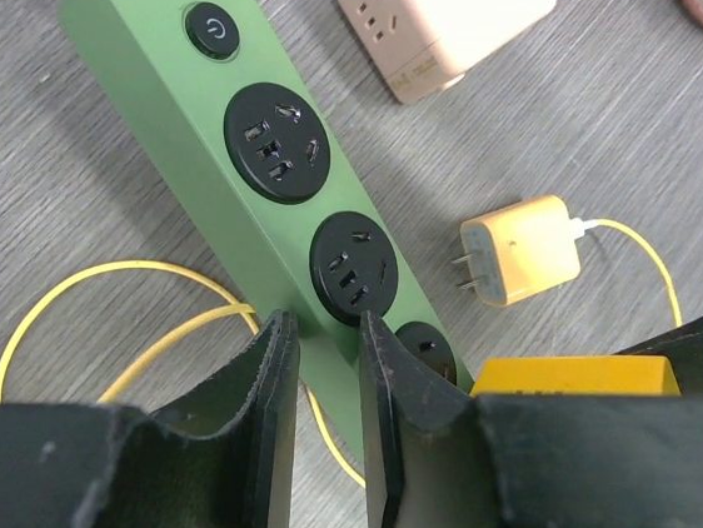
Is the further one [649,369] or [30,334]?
[30,334]

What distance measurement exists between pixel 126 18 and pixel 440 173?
0.15 meters

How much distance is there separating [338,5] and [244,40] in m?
0.10

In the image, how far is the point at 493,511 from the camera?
0.120 feet

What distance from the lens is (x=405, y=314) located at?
0.17 m

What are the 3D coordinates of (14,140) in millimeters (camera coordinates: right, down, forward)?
(-127, -47, 180)

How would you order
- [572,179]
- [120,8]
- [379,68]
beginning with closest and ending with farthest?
[120,8], [379,68], [572,179]

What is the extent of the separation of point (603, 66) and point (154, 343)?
0.27m

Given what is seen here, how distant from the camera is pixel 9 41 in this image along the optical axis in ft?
0.58

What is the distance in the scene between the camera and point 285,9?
0.687 feet

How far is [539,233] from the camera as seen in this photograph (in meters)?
0.22

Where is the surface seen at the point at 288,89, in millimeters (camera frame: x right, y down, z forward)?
(-19, -51, 143)

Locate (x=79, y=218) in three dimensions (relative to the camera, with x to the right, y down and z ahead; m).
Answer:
(-0.107, -0.018, 0.189)

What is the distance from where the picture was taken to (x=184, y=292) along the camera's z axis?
0.20 metres

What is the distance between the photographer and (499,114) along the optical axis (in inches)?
9.68

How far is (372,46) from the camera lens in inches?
8.29

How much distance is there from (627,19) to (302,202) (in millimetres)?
235

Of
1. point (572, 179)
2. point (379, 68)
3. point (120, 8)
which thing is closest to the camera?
point (120, 8)

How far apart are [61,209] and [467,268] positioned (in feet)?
0.59

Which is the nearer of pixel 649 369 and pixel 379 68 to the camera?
pixel 649 369

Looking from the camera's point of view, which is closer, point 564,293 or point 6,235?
point 6,235

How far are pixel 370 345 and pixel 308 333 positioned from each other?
4.2cm

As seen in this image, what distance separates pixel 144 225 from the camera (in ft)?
0.65
